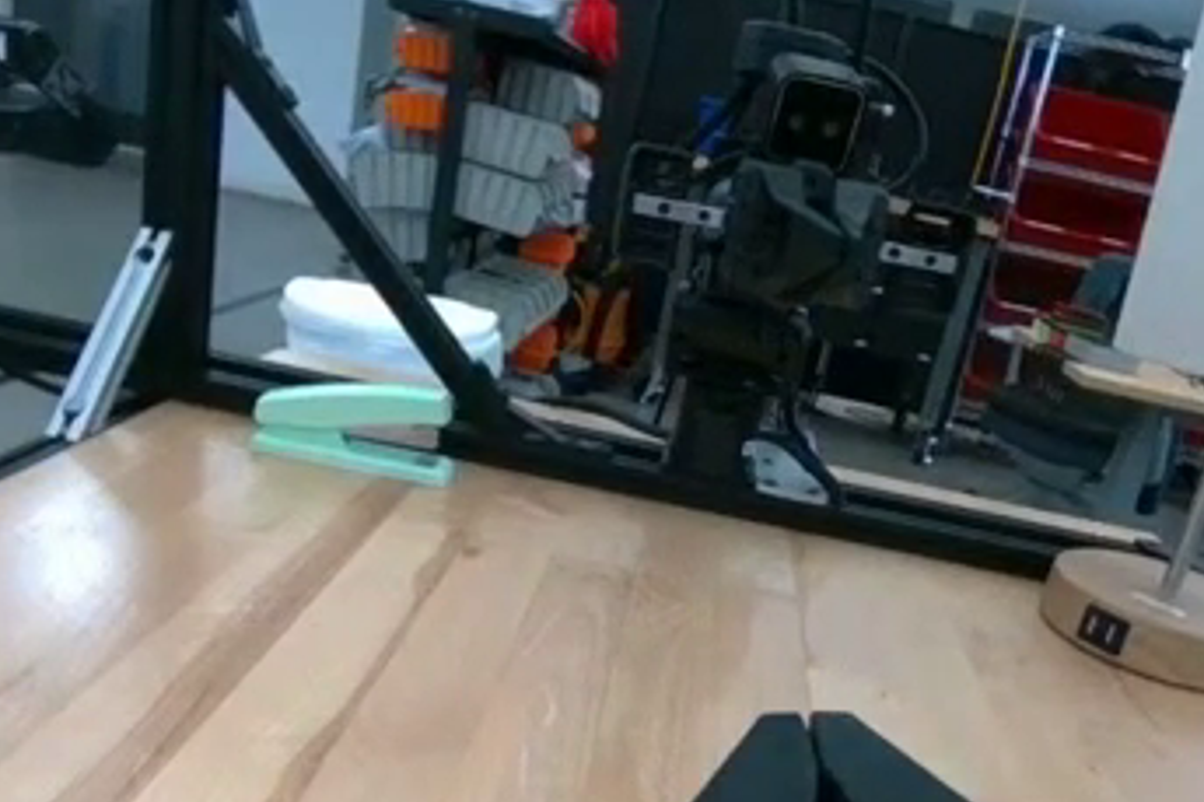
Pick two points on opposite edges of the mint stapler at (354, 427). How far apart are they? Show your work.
True size ≈ 5.2 cm
Edge pixels: (352, 470), (357, 383)
Apparent size = √((357 − 352)² + (470 − 383)²) = 87 px
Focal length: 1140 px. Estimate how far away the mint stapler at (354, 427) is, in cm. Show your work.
Depth = focal length × true size / apparent size = 1140 × 5.2 / 87 = 68.1 cm
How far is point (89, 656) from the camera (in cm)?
43.2
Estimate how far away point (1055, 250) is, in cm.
373.4
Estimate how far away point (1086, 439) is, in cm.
313.1
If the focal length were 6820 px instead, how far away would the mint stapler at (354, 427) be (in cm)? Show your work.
Depth = focal length × true size / apparent size = 6820 × 5.2 / 87 = 407.6 cm
